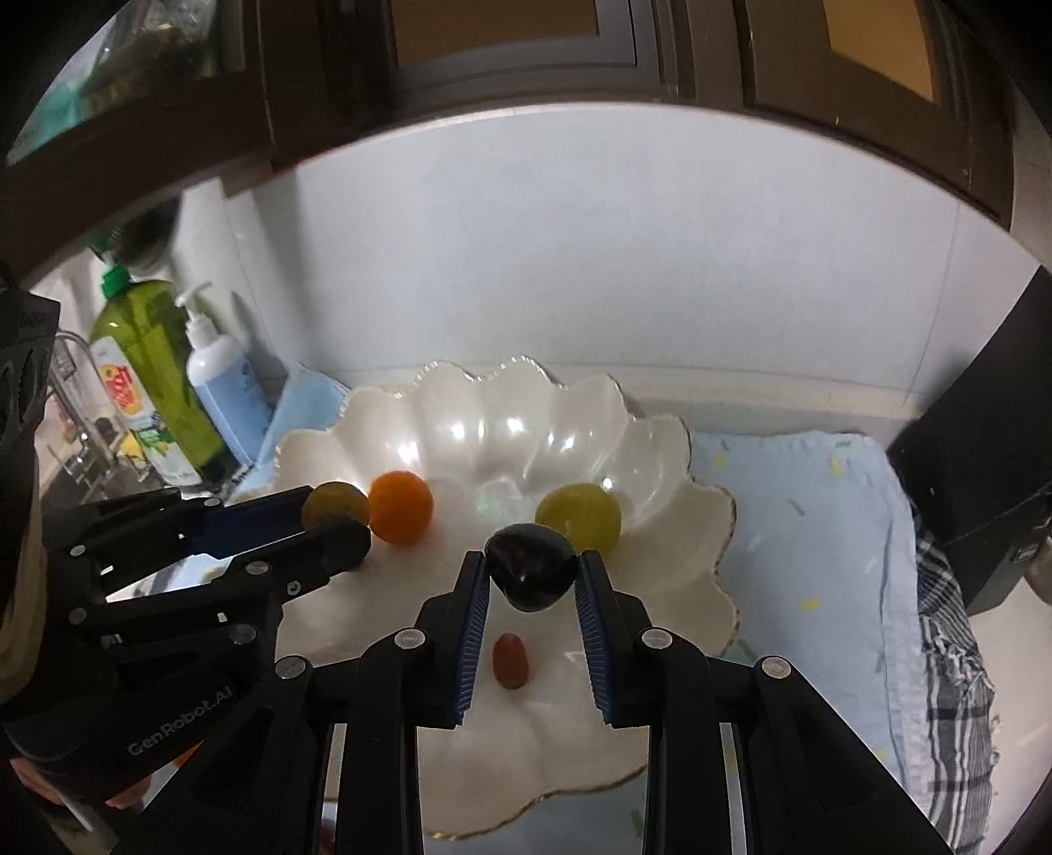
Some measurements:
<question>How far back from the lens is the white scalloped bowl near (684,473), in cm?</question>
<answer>20.6 cm</answer>
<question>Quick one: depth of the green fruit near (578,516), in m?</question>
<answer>0.206 m</answer>
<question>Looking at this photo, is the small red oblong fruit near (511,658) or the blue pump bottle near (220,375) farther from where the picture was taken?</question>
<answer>the blue pump bottle</answer>
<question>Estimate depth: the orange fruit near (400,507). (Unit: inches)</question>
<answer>9.3 in</answer>
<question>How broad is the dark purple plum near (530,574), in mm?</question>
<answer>28 mm</answer>
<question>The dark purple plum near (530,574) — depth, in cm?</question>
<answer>11.0 cm</answer>
